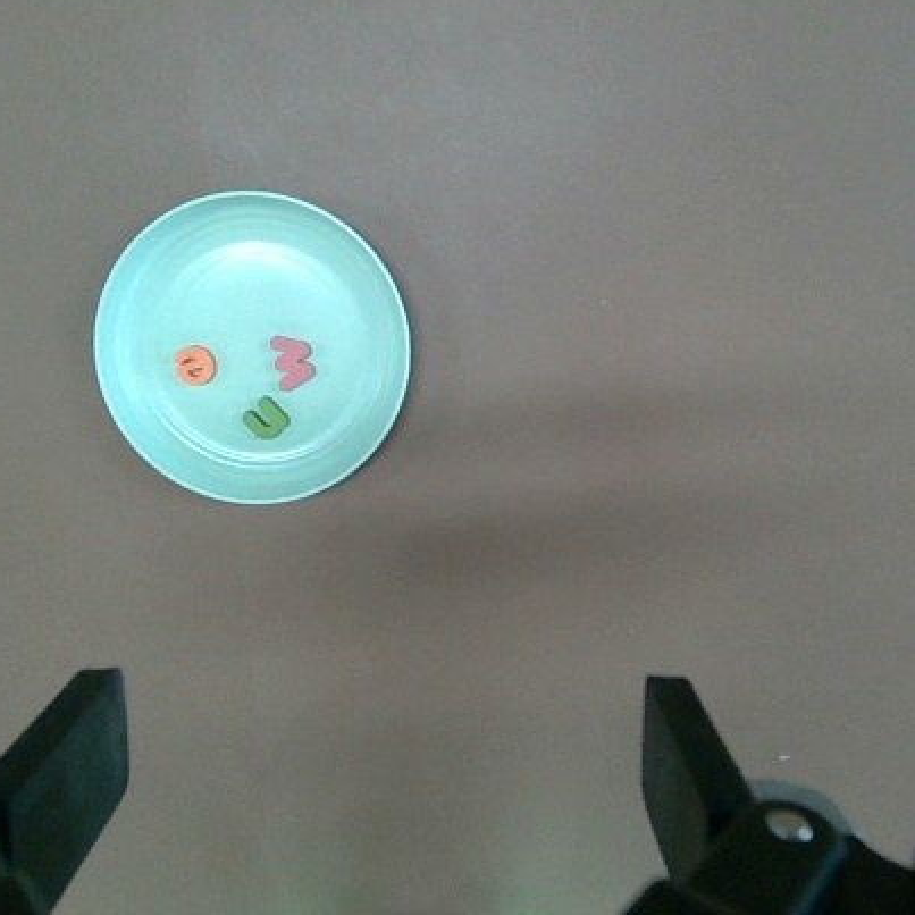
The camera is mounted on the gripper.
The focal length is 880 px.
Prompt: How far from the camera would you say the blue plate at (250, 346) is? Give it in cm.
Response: 57.0 centimeters.

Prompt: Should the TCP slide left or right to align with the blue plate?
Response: Left.

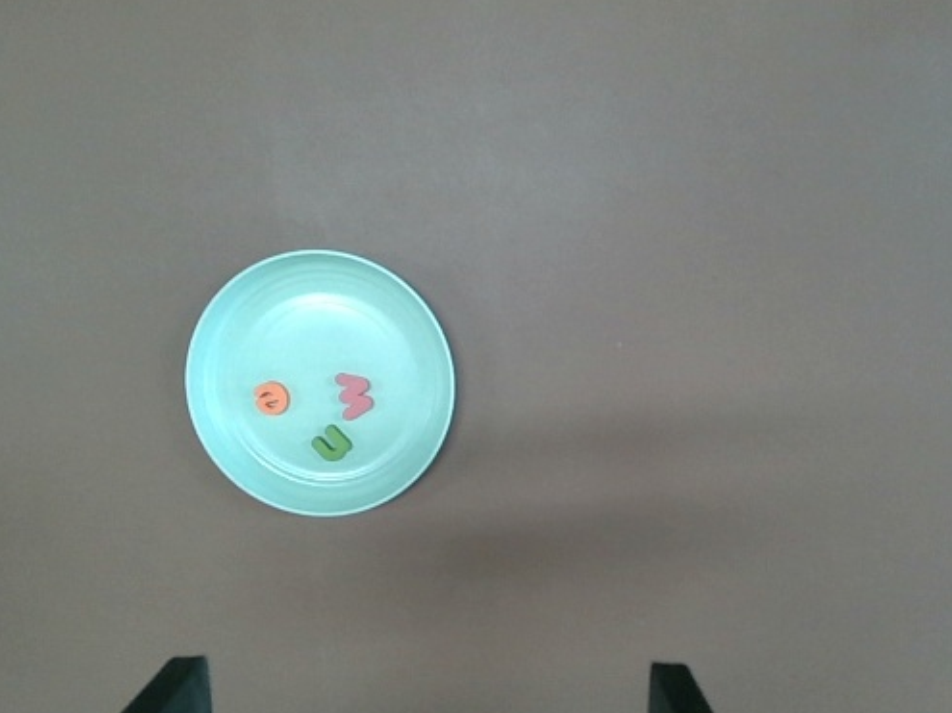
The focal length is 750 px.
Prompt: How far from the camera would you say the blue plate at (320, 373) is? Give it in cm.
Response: 56.7 centimeters.

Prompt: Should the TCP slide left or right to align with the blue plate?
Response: Left.

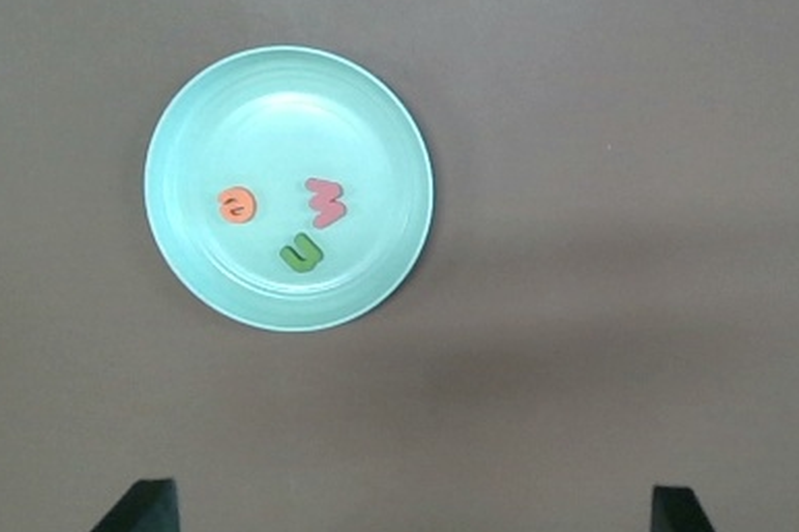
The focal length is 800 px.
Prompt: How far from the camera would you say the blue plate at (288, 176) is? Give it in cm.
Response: 56.9 centimeters.

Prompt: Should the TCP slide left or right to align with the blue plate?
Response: Left.

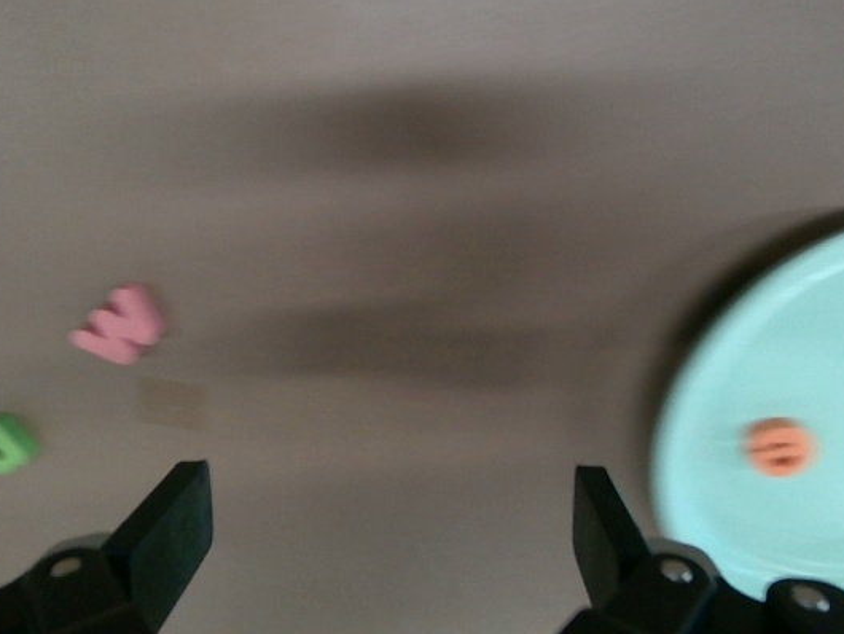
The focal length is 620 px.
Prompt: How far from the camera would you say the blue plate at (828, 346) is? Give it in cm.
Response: 24.7 centimeters.

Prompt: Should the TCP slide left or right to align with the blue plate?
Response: Right.

